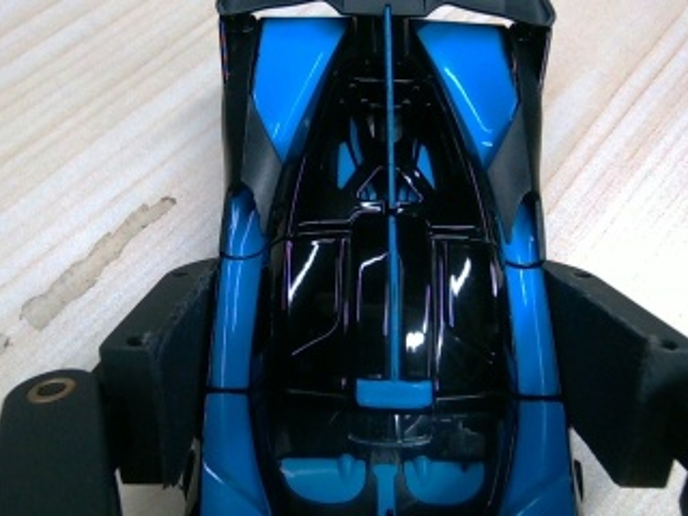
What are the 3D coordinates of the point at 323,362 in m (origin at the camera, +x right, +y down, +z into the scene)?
(-0.003, 0.015, 0.068)

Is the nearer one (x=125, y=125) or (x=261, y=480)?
(x=261, y=480)

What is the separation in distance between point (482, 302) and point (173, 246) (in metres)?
0.078

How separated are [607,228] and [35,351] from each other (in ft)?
0.465

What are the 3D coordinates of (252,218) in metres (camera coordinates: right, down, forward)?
(-0.015, -0.007, 0.076)

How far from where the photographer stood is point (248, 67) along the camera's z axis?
0.080m

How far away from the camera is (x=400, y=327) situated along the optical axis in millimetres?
67

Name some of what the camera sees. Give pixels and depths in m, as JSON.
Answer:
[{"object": "glossy toy car", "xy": [388, 259], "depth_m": 0.069}]

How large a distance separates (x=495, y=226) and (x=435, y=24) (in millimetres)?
38

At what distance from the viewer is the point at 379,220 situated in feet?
0.235

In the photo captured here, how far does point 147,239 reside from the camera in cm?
11.6

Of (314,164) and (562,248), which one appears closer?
(314,164)

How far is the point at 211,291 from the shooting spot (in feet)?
0.252

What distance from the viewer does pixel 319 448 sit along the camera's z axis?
0.219 feet

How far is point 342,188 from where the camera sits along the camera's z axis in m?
0.075

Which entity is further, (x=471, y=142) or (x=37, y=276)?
(x=37, y=276)

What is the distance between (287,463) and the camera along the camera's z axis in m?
0.067

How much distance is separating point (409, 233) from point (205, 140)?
7.7 centimetres
